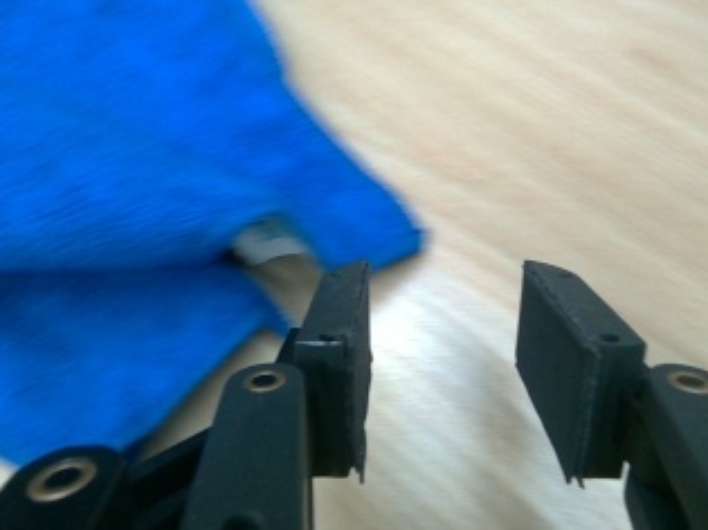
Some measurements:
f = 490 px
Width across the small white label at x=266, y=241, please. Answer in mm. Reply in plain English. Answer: The real-world width of the small white label at x=266, y=241 is close to 11 mm.
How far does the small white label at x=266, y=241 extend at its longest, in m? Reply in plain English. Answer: The overall length of the small white label at x=266, y=241 works out to 0.017 m.
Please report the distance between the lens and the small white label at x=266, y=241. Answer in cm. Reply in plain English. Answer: From the lens, the small white label at x=266, y=241 is about 14.3 cm away.
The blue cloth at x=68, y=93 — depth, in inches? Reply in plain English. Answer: Relative to the camera, the blue cloth at x=68, y=93 sits at a depth of 6.8 in.
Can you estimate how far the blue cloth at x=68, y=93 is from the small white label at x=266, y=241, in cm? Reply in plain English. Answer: The straight-line distance between the small white label at x=266, y=241 and the blue cloth at x=68, y=93 is 10.1 cm.
